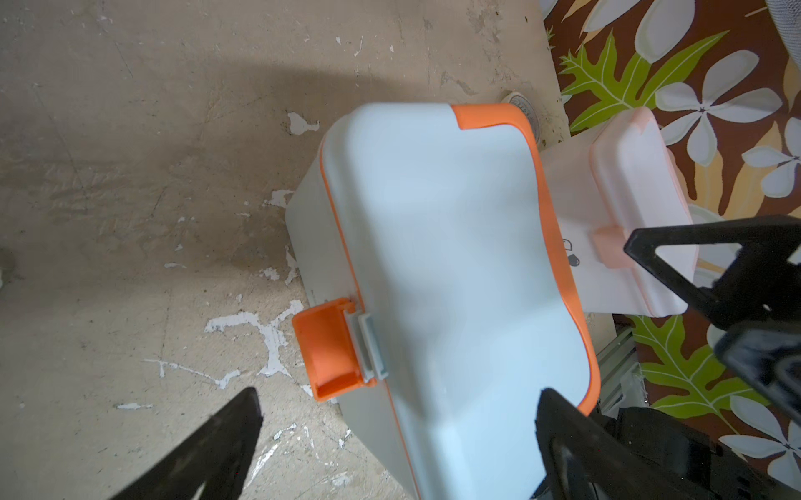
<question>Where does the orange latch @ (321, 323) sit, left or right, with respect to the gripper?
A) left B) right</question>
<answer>A) left</answer>
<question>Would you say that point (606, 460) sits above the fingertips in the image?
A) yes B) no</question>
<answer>B) no</answer>
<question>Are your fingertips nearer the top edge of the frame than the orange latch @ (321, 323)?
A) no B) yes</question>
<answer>A) no</answer>
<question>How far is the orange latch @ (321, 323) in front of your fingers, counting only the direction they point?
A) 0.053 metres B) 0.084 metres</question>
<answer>A) 0.053 metres</answer>
